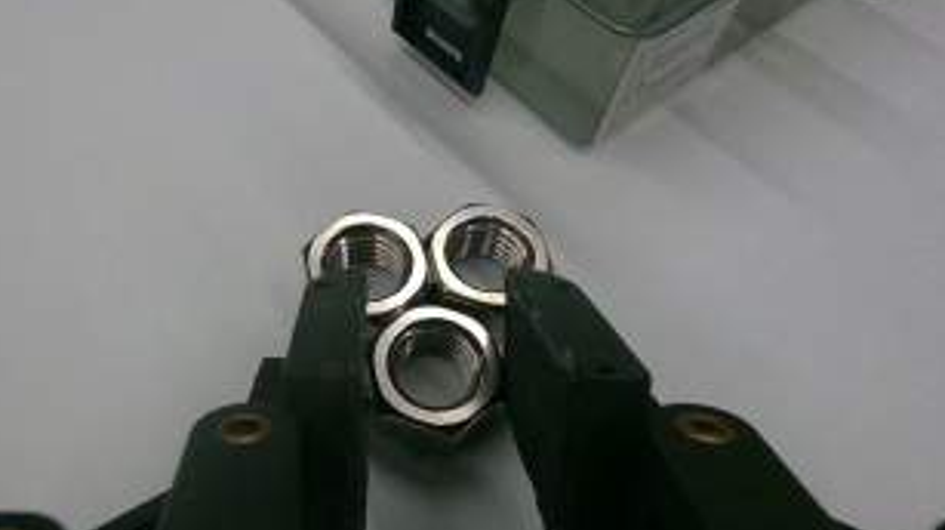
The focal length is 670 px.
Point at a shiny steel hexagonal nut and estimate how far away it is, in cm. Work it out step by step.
Pixel: (364, 241)
Opposite edges: (324, 228), (419, 290)
Span in pixels = sqrt((419 - 324)**2 + (290 - 228)**2) = 113 px
Physical span ~ 1.8 cm
Depth = focal length * physical span / span in pixels = 670 * 1.8 / 113 = 10.7 cm
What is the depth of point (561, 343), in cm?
7.3
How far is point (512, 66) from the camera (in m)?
0.141
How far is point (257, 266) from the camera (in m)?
0.127
